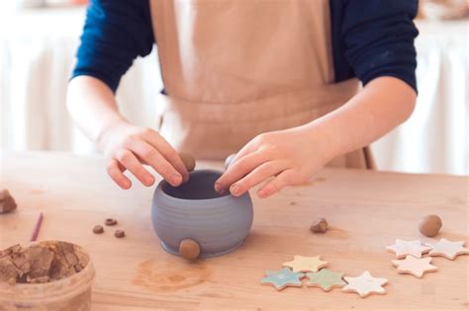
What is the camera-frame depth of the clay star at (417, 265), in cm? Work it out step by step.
Opposite edges: (392, 263), (437, 267)
True span across the view ≈ 4.6 cm
Apparent span = √((437 - 392)² + (267 - 263)²) = 45 px
Focal length ≈ 910 px
Distance = focal length × true span / apparent span = 910 × 4.6 / 45 = 93.0 cm
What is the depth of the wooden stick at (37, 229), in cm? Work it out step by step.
Opposite edges: (42, 212), (32, 241)
True span across the view ≈ 3.5 cm
Apparent span = √((42 - 32)² + (241 - 212)²) = 31 px
Distance = focal length × true span / apparent span = 910 × 3.5 / 31 = 102.7 cm
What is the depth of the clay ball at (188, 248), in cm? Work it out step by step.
Opposite edges: (189, 238), (189, 260)
True span across the view ≈ 2.2 cm
Apparent span = 260 - 238 = 22 px
Distance = focal length × true span / apparent span = 910 × 2.2 / 22 = 91.0 cm
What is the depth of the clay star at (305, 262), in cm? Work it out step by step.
Opposite edges: (282, 264), (328, 264)
True span across the view ≈ 4.6 cm
Apparent span = 328 - 282 = 46 px
Distance = focal length × true span / apparent span = 910 × 4.6 / 46 = 91.0 cm
